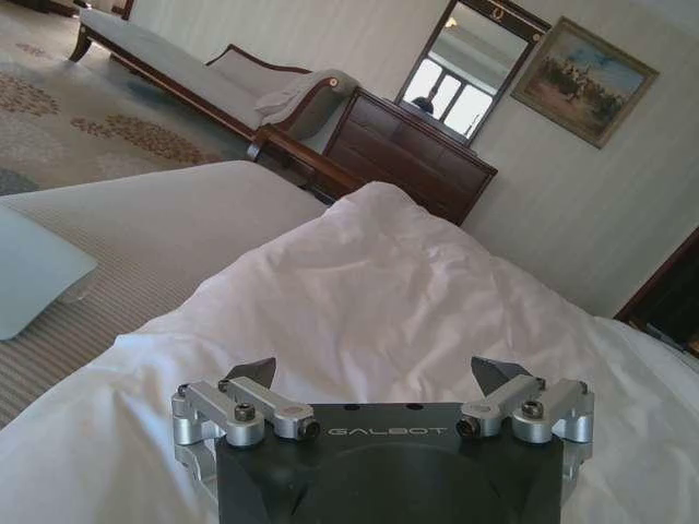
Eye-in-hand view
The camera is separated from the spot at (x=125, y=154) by 7.2 ft.
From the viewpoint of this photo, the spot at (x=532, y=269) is 11.8 ft away.
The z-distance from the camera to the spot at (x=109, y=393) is 1.0 ft.
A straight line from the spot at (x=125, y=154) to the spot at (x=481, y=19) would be 8.5 ft long.
